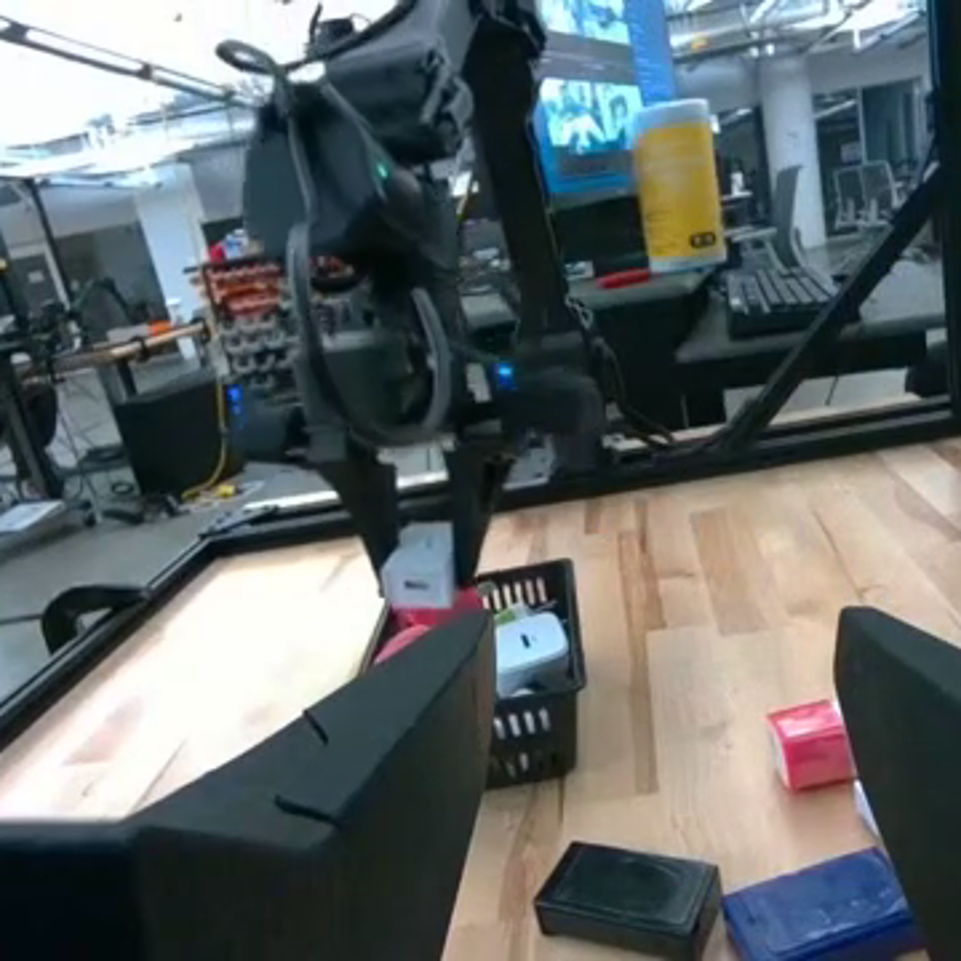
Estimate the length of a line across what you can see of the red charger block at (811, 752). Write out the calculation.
Actual size ≈ 3.4 cm
Opposite edges: (802, 704), (818, 786)
Size in pixels = √((818 - 802)² + (786 - 704)²) = 84 px
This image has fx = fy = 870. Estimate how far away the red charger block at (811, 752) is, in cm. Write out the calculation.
Depth = focal length × actual size / size in pixels = 870 × 3.4 / 84 = 35.2 cm
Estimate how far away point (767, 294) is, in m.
1.12
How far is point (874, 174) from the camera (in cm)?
402.5
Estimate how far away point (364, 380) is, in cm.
37.3
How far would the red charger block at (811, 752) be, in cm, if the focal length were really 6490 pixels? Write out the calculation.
Depth = focal length × actual size / size in pixels = 6490 × 3.4 / 84 = 262.7 cm
